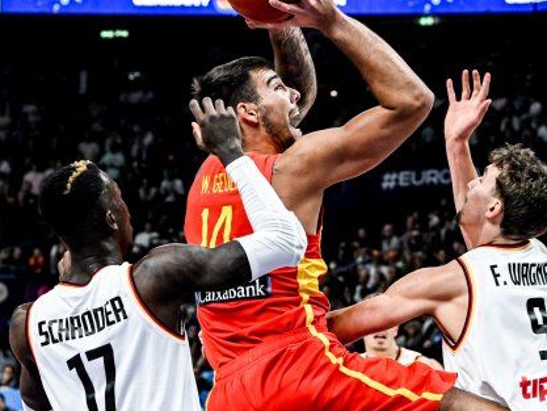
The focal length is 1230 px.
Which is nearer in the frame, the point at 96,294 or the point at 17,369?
the point at 96,294

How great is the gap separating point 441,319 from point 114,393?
1485 mm

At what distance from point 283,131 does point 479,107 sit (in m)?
1.30

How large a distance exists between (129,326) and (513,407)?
5.47ft

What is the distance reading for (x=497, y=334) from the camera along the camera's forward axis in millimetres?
4877

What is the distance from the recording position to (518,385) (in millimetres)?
4875

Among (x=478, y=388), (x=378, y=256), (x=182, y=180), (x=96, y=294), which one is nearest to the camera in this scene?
(x=96, y=294)

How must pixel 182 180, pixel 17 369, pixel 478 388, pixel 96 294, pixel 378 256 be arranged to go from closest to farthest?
pixel 96 294 < pixel 478 388 < pixel 17 369 < pixel 378 256 < pixel 182 180

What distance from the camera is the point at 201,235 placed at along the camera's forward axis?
505 centimetres

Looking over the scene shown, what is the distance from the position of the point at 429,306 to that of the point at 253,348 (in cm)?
76

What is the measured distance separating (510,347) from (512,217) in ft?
1.89

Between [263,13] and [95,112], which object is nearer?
[263,13]

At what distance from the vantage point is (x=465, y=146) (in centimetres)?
592

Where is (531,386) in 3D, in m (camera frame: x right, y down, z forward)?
(1.03, 0.72, 4.88)

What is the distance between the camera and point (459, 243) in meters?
19.1

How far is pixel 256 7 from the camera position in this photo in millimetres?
5133

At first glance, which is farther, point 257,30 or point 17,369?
point 257,30

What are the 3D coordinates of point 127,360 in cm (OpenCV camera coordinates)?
(-49, 52, 412)

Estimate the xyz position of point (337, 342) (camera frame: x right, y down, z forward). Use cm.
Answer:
(25, 53, 483)

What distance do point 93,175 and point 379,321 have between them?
1.39m

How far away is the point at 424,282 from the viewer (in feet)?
16.3

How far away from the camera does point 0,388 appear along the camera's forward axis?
14820 mm

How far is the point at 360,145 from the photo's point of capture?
483cm
